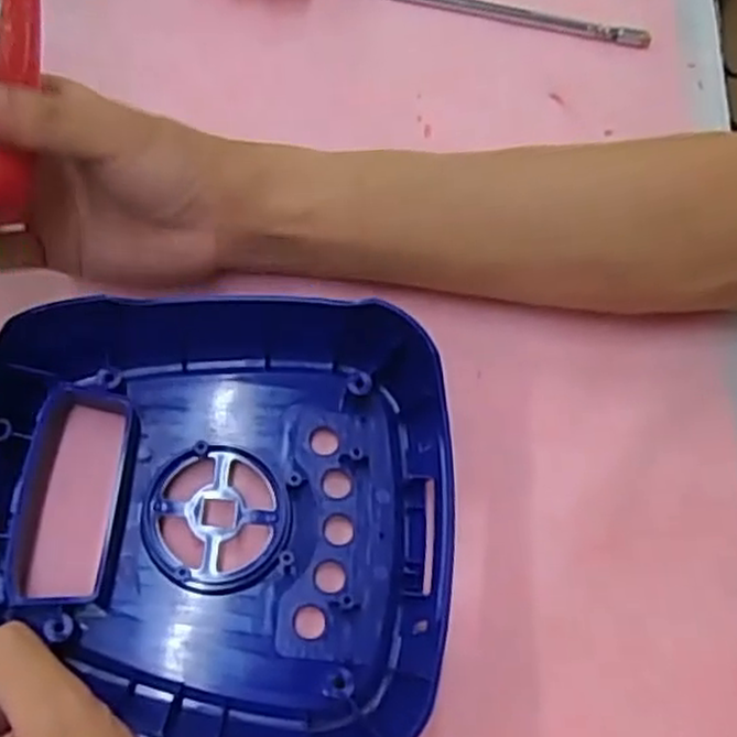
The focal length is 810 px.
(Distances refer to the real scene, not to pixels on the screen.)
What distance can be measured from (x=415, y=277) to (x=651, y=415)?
115 millimetres

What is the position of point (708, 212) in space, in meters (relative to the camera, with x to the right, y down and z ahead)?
(0.131, -0.062, 0.339)

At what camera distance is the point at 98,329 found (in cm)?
31.6

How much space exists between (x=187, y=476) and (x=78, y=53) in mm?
250

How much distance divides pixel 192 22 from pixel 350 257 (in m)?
0.183

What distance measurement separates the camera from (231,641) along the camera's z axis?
11.57 inches

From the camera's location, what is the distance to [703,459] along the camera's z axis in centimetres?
35.7

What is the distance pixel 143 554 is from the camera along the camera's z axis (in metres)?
0.303

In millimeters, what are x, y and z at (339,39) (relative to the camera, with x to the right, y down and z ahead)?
(-19, -178, 439)

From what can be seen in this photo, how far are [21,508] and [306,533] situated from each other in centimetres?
11.2

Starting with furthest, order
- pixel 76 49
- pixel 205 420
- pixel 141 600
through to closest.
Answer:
1. pixel 76 49
2. pixel 205 420
3. pixel 141 600

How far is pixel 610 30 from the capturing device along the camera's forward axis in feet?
1.486

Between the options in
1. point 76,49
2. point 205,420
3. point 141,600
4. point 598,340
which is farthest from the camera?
point 76,49

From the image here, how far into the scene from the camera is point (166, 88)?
1.371 ft

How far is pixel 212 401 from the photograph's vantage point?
0.333m

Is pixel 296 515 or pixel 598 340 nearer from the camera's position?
pixel 296 515

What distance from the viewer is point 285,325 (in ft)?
1.086

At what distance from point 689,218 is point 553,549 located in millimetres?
142

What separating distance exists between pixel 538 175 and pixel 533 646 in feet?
0.618

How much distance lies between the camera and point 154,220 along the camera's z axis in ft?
1.023

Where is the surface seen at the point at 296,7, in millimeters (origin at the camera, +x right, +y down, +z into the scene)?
(-42, -196, 436)

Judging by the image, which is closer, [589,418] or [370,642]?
[370,642]

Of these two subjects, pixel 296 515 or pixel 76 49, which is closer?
pixel 296 515
